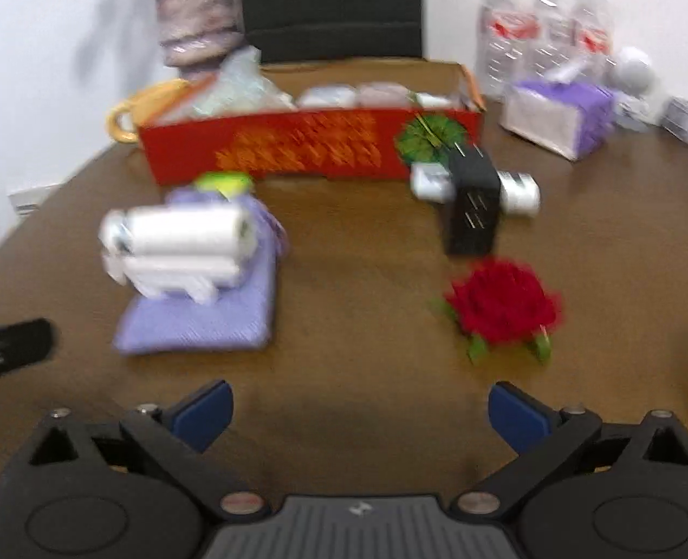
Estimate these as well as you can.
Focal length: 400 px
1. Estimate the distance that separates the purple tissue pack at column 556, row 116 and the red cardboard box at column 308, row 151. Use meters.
roughly 0.263 meters
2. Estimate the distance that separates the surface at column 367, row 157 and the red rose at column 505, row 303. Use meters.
roughly 0.197 meters
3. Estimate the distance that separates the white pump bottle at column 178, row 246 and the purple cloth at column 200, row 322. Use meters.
roughly 0.044 meters
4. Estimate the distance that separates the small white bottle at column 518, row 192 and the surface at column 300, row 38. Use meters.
roughly 0.373 meters
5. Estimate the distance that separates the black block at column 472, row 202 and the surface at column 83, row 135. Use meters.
roughly 0.921 meters
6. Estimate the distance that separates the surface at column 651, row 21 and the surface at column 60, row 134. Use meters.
roughly 1.240 meters
